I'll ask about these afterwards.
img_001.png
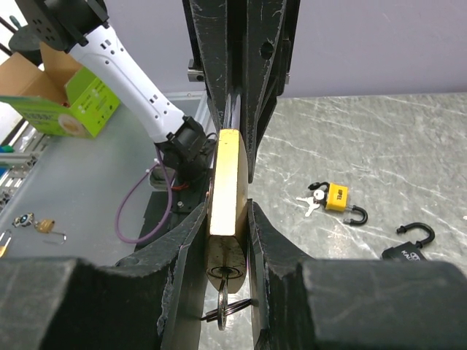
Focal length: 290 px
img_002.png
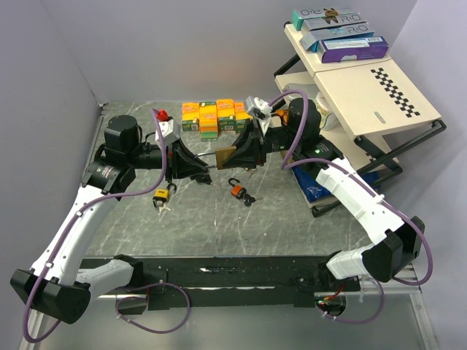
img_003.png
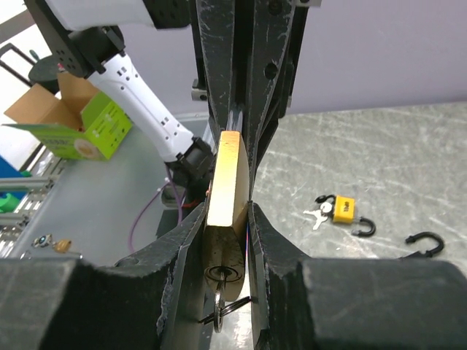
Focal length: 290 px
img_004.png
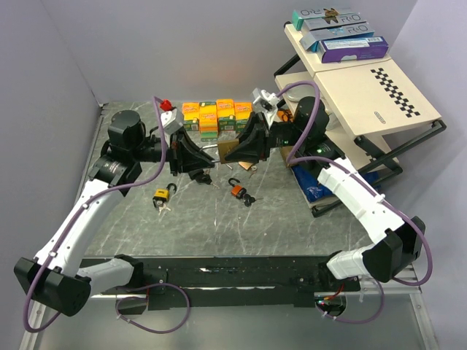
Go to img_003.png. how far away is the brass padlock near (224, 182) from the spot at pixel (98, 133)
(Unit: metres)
roughly 0.761 meters
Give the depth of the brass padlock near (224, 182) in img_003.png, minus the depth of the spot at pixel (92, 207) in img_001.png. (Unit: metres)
-0.530 meters
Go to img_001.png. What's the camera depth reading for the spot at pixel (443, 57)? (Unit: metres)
roughly 0.632 meters
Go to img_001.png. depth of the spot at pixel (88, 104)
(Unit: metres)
roughly 0.731 meters
